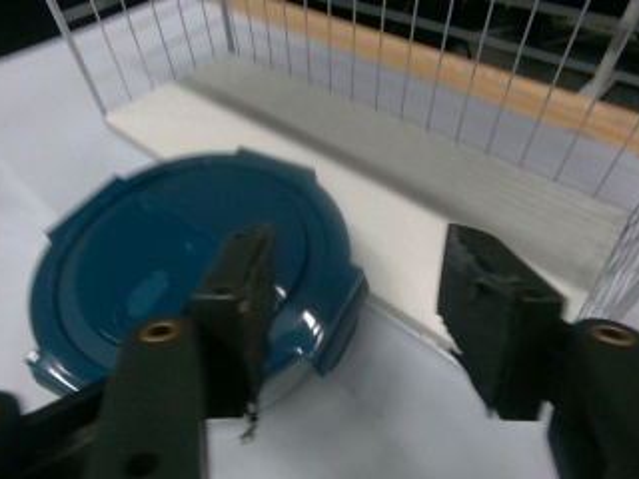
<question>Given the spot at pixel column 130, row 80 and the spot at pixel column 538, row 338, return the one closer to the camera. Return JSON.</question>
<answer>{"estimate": "spot at pixel column 538, row 338"}</answer>
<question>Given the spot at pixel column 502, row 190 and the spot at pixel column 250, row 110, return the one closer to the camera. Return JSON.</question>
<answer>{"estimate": "spot at pixel column 502, row 190"}</answer>
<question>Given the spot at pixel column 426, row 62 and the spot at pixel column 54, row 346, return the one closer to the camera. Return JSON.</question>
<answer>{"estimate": "spot at pixel column 54, row 346"}</answer>
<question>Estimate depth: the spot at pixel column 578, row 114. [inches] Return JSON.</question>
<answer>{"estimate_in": 14.8}</answer>
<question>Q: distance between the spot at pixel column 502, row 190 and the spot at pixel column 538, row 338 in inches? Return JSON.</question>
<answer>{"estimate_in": 9.7}</answer>
